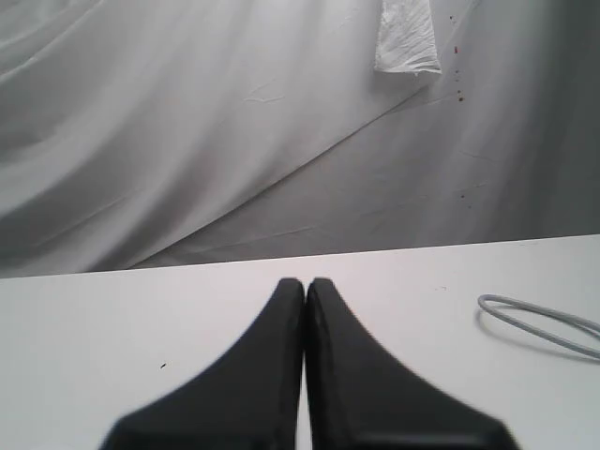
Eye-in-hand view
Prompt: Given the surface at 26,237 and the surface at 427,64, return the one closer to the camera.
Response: The surface at 427,64

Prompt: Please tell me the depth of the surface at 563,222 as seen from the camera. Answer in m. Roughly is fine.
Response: 1.2 meters

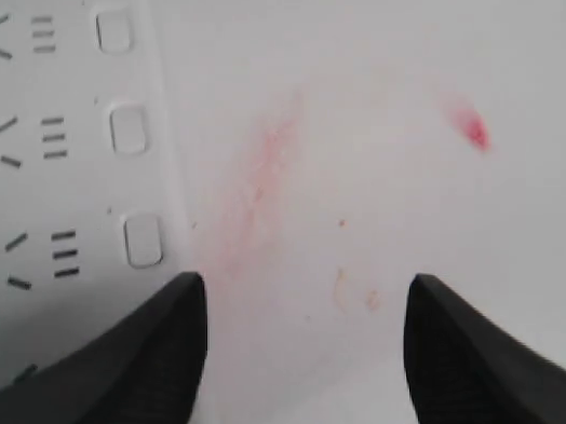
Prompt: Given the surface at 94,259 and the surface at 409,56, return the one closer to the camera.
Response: The surface at 94,259

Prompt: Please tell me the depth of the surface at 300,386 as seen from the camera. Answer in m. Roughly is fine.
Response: 0.2 meters

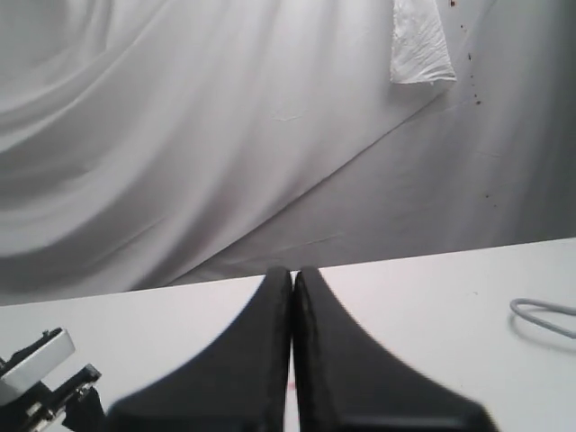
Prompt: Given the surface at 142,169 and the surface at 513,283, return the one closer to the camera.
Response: The surface at 513,283

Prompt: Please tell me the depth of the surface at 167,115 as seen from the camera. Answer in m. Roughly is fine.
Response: 1.2 meters

